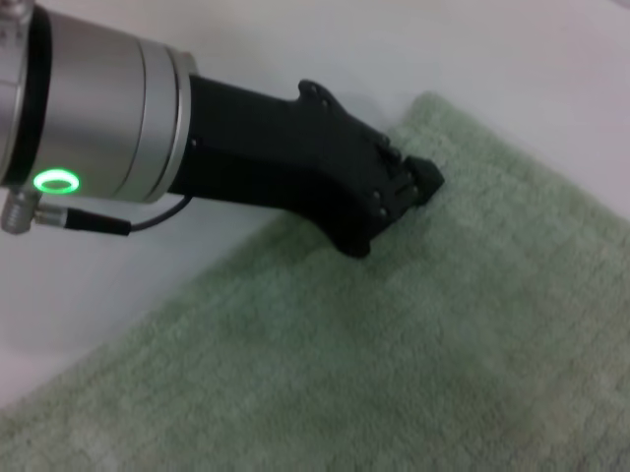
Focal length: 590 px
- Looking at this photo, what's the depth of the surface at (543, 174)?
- About 294 millimetres.
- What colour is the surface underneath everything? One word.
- White
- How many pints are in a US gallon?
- 8 pints
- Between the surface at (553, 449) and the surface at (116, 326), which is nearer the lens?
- The surface at (553, 449).
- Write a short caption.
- A robot gripper reaches down to the corner of a green towel on a white surface.
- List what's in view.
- robot arm, black gripper, cable, green towel, white surface
